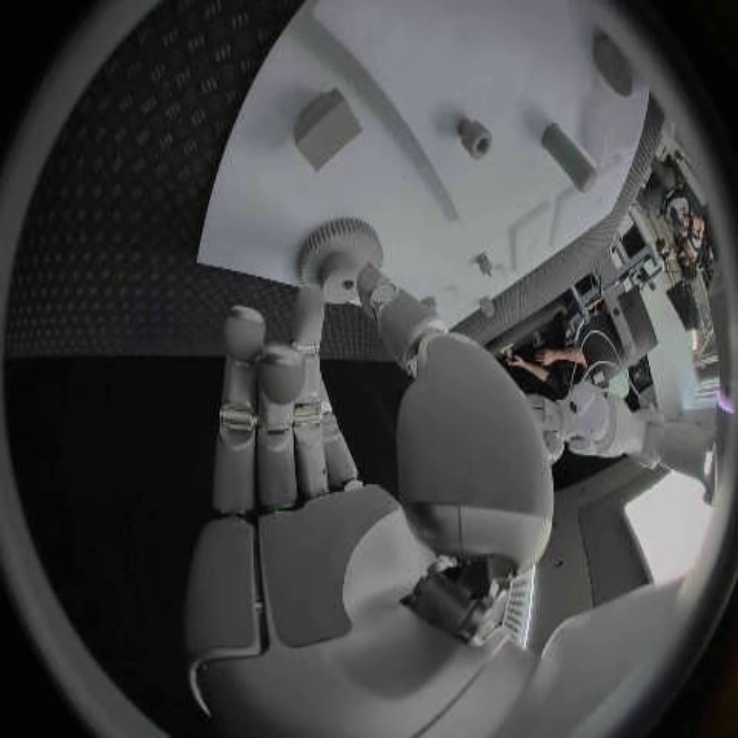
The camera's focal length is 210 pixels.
| the surface at <305, 232> camera depth | 4.4 inches. |
| the surface at <408, 252> camera depth | 6.2 inches. |
| the gear located at <339, 251> z-depth | 4.7 inches. |
| the surface at <306, 185> to the gear located at <339, 251> straight line | 1.5 inches. |
